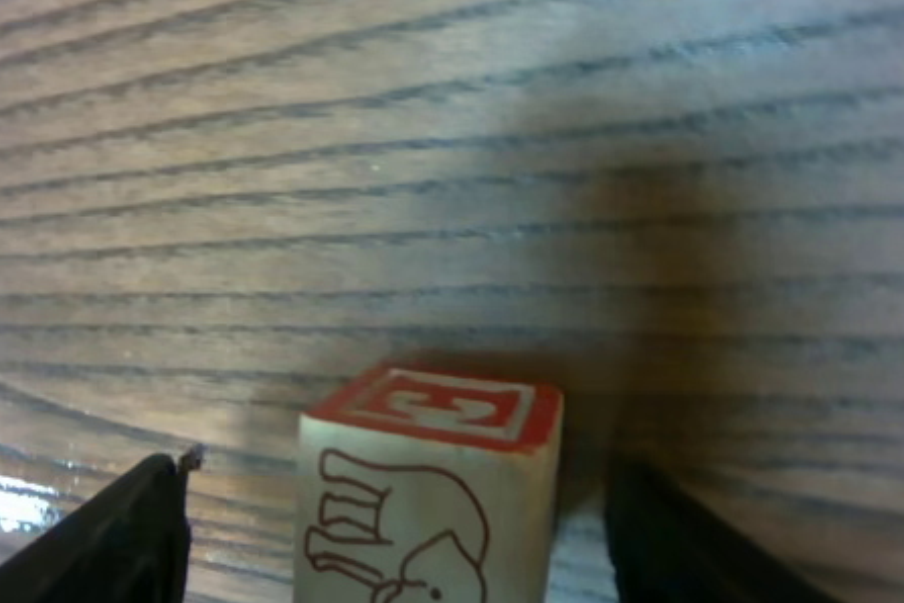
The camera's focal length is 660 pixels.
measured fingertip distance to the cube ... 0.9 in
